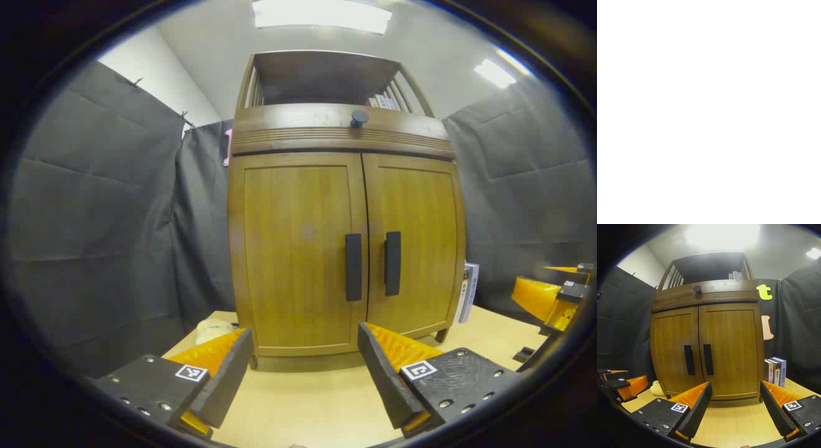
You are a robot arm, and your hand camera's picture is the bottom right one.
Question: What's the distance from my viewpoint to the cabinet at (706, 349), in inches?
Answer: 15.6 inches

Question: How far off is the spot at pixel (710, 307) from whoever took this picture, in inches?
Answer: 16.5 inches

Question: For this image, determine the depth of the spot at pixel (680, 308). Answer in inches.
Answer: 17.8 inches

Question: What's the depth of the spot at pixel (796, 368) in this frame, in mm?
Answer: 640 millimeters

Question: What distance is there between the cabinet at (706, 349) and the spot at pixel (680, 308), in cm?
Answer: 25.0 centimeters

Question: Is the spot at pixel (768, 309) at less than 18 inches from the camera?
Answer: no

